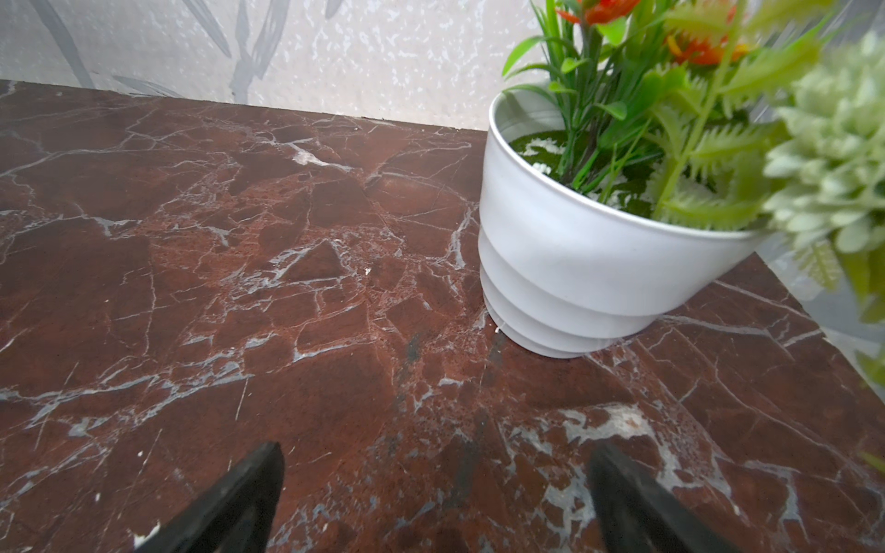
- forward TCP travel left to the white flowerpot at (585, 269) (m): 0.049
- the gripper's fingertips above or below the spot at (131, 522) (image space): above
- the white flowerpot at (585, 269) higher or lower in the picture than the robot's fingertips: higher
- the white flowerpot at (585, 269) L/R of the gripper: right
